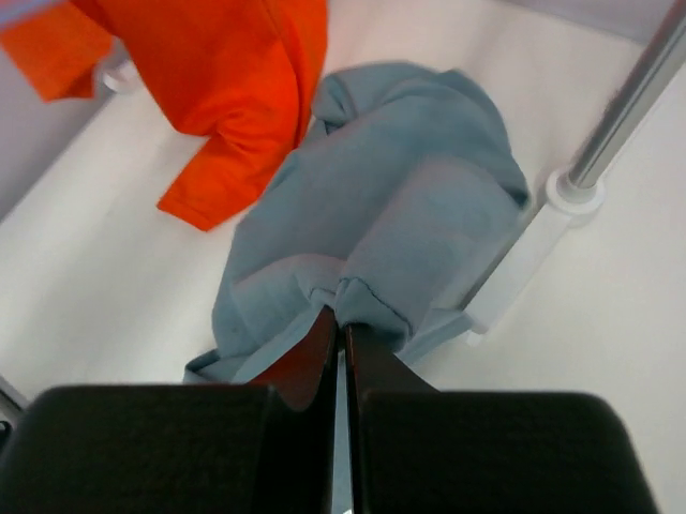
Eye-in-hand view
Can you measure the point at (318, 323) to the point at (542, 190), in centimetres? ~38.2 centimetres
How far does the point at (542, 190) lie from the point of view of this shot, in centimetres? That's 42.8 centimetres.
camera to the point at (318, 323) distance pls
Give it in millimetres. The depth is 121 millimetres.
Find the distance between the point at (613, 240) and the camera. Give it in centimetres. 40.9 centimetres.
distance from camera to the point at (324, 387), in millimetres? Its depth is about 77 millimetres.
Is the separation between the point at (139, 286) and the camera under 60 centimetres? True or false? true
